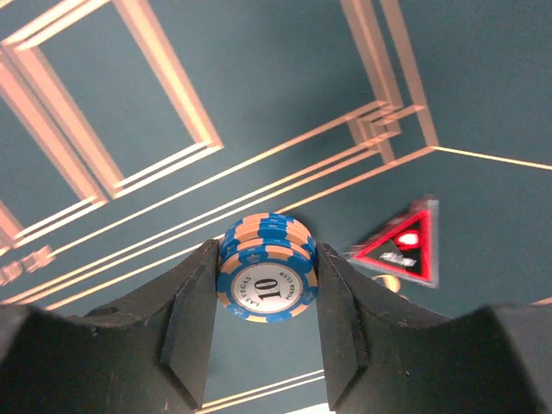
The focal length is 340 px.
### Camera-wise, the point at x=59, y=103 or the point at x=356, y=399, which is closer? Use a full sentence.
Of the point at x=59, y=103 and the point at x=356, y=399, the shallower in depth is the point at x=356, y=399.

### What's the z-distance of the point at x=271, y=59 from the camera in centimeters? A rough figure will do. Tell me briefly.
The point at x=271, y=59 sits 19 cm from the camera.

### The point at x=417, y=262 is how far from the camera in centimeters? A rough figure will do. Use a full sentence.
Seen from the camera, the point at x=417, y=262 lies at a depth of 23 cm.

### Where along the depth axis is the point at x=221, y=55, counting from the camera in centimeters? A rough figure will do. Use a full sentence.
In this image, the depth of the point at x=221, y=55 is roughly 19 cm.

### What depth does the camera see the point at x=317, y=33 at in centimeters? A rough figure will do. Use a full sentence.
The image puts the point at x=317, y=33 at a depth of 19 cm.

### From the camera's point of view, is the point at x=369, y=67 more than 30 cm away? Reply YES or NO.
NO

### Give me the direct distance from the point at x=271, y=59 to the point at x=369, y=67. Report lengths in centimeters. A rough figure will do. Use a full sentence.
The distance separating the point at x=271, y=59 and the point at x=369, y=67 is roughly 6 cm.

